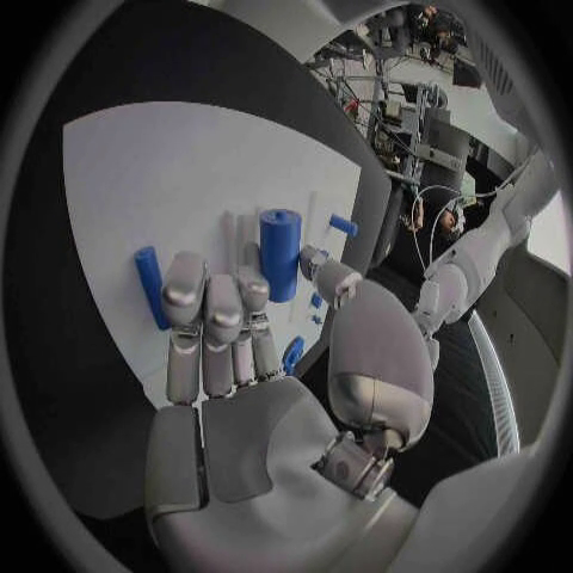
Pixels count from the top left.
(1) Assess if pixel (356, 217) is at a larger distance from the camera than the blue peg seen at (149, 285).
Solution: yep
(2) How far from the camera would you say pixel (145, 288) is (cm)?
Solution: Approximately 8.4cm.
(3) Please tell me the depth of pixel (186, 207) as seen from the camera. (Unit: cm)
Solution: Roughly 9.7cm from the viewpoint.
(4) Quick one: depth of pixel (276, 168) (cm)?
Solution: Depth: 13.8cm.
